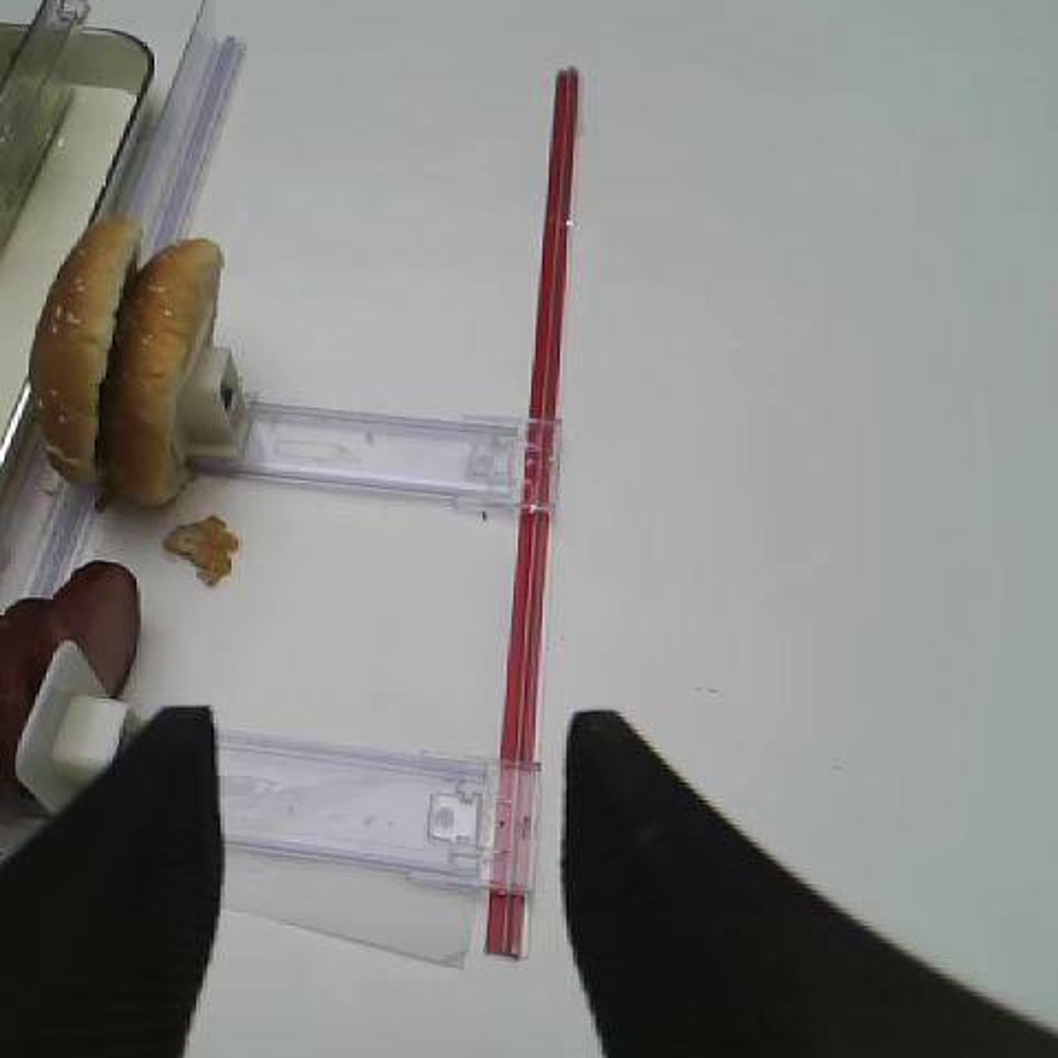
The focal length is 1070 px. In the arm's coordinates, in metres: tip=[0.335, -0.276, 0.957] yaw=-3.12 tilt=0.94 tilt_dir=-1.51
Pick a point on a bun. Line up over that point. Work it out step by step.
Bun: at (76, 325)
Going straight down, the gripper lands at: (419, 1019)
Gap right in the picture ≈ -0.095 m
Gap up in the picture ≈ 0.171 m
Picture right, in the arm's axes = (cos(yaw), sin(yaw)) = (cos(-3.12), sin(-3.12)) = (-1.000, -0.022)
Picture up, in the arm's axes = (-sin(yaw), cos(yaw)) = (0.022, -1.000)
Move = gap right × picture right + gap up × picture up = -0.095 × (-1.000, -0.022) + 0.171 × (0.022, -1.000) = (0.099, -0.169) m
Goal = tip + move = (0.335, -0.276) + (0.099, -0.169) = (0.434, -0.445) m
Distance to move = √(0.099² + (-0.169)²) = 0.196 m
Lined up already (within 0.02 m)? 0.196 ≥ 0.02, so no
